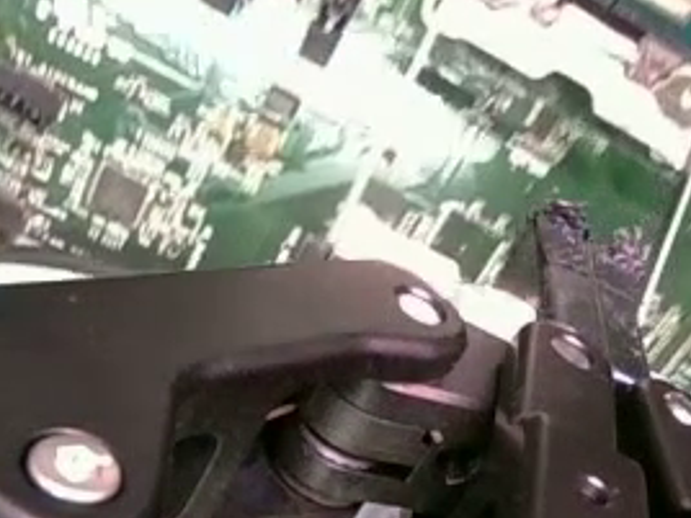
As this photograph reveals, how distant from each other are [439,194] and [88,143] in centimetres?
7.8

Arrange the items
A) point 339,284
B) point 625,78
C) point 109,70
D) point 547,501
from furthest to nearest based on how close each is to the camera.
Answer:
point 109,70, point 625,78, point 339,284, point 547,501

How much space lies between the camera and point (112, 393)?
82 millimetres

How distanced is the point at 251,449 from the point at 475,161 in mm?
132

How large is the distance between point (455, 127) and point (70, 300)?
145 millimetres

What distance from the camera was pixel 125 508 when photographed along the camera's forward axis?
0.236 ft

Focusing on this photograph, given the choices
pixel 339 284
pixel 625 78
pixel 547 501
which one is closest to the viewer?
pixel 547 501

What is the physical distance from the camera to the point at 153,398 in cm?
8.4

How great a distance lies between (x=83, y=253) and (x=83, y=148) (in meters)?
0.025

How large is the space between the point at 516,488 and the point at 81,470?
0.122ft

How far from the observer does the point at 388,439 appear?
11.1 cm

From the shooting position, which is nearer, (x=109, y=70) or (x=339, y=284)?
(x=339, y=284)

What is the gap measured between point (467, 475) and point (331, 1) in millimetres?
121

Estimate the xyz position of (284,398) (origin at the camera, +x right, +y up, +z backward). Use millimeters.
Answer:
(-6, -14, -103)

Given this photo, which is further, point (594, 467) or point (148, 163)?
point (148, 163)

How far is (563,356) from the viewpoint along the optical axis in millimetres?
121

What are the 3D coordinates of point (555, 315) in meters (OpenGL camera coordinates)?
(0.029, -0.008, -0.137)

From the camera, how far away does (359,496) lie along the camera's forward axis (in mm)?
110

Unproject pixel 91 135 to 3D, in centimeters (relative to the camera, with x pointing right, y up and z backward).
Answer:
(-5.5, 2.7, -23.9)

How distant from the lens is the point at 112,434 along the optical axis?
7.8 centimetres

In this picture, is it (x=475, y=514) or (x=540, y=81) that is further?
(x=540, y=81)

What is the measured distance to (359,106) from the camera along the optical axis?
0.741ft

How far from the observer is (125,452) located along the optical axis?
7.7 centimetres
